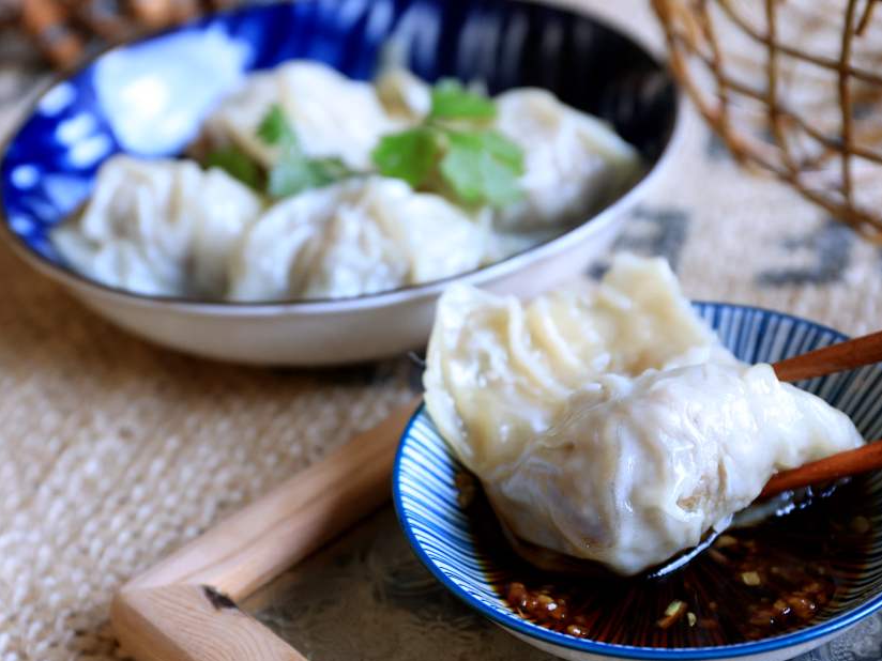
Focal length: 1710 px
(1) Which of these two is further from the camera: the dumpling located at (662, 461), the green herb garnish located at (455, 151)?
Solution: green herb garnish
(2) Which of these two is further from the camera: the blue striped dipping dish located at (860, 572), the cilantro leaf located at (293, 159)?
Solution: cilantro leaf
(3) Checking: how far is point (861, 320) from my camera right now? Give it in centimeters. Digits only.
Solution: 41.9
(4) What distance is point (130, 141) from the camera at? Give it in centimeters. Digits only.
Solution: 50.6
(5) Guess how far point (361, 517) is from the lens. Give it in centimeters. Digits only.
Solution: 36.4
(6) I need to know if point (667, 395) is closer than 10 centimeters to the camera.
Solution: No.
